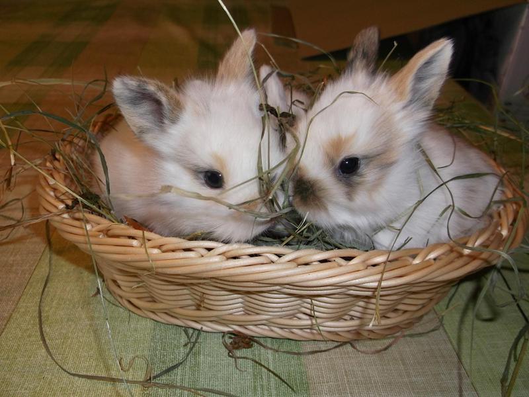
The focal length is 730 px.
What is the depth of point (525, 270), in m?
0.456
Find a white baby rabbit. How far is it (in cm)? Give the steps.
Location: (388, 156)
Endpoints: (354, 41), (424, 245)
Size in the image = sqrt((424 - 354)**2 + (245 - 41)**2) = 216 px
Actual size ~ 11.4 cm
Distance = focal length * actual size / size in the image = 730 * 11.4 / 216 = 38.5 cm
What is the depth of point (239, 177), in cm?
37.1
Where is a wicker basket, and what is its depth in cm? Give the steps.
Location: (272, 275)
Endpoints: (53, 225), (513, 245)
Size in the image = sqrt((513 - 53)**2 + (245 - 225)**2) = 460 px
Actual size ~ 22.6 cm
Distance = focal length * actual size / size in the image = 730 * 22.6 / 460 = 35.9 cm
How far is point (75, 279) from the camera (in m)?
0.435
